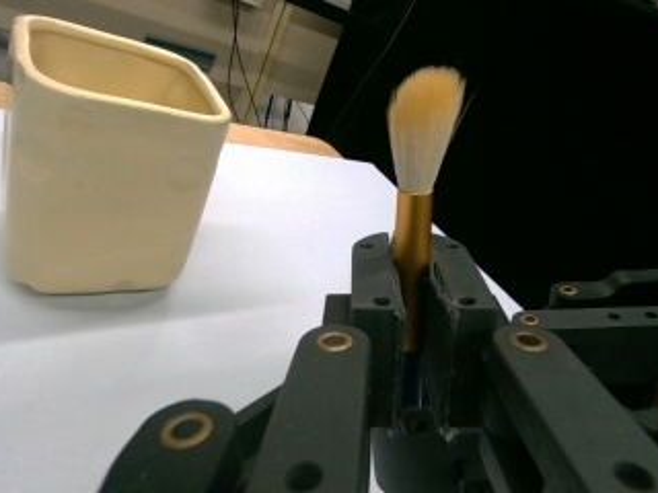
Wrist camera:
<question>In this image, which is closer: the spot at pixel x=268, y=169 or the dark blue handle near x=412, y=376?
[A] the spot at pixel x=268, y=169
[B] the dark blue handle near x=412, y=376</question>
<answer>[B] the dark blue handle near x=412, y=376</answer>
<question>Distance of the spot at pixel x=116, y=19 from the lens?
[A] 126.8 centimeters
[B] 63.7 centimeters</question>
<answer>[A] 126.8 centimeters</answer>
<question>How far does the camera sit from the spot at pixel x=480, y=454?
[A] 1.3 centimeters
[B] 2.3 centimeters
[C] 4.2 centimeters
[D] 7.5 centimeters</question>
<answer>[D] 7.5 centimeters</answer>
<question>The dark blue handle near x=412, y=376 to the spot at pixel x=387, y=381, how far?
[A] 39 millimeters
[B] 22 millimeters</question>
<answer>[B] 22 millimeters</answer>
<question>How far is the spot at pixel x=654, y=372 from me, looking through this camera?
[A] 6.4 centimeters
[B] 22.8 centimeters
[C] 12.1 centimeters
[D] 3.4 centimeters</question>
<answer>[C] 12.1 centimeters</answer>
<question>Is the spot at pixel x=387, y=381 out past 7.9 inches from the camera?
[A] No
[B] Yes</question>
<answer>[A] No</answer>
